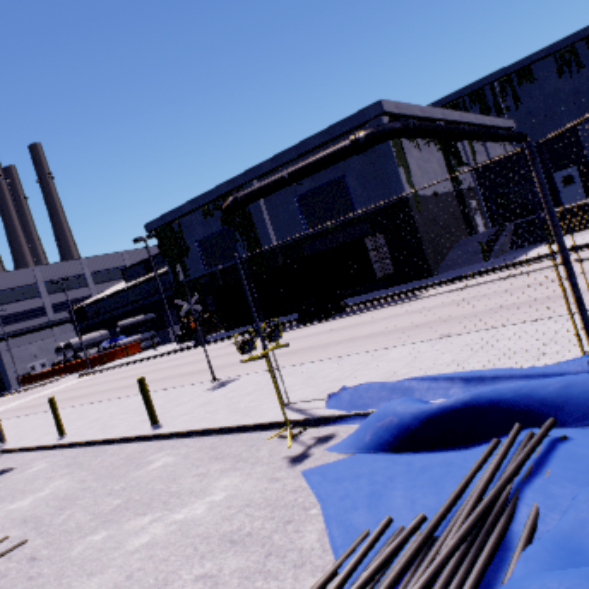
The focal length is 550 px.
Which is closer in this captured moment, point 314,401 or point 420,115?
point 314,401

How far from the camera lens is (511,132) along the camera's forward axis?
5350 cm

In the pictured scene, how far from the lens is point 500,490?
4776mm

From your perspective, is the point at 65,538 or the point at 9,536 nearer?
the point at 65,538

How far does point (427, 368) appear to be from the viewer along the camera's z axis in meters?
10.5

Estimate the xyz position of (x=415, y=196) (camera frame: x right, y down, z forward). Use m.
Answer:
(6.78, -5.75, 34.23)

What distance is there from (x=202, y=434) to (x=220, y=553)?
214 inches

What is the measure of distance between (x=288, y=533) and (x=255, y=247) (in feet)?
117

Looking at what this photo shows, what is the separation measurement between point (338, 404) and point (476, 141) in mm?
42425

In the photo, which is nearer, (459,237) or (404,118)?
(404,118)

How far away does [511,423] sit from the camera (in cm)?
638

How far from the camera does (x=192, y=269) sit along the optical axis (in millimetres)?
44528

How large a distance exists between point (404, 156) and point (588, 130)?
13.9 metres

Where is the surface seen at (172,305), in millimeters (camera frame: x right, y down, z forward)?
(-13868, 1302, 59429)

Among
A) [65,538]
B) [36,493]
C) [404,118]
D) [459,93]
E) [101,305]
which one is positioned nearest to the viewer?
[65,538]

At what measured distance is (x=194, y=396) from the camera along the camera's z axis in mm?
15241

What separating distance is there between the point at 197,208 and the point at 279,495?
1474 inches

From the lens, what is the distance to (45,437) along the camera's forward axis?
51.5ft

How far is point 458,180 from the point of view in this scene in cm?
4207

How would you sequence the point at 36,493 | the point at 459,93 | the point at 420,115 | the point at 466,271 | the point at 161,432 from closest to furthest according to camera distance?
the point at 36,493 < the point at 161,432 < the point at 466,271 < the point at 420,115 < the point at 459,93

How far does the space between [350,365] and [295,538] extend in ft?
25.6

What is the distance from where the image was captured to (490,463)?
5.63 metres

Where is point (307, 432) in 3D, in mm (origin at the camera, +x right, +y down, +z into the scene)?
(145, 2260, 9031)
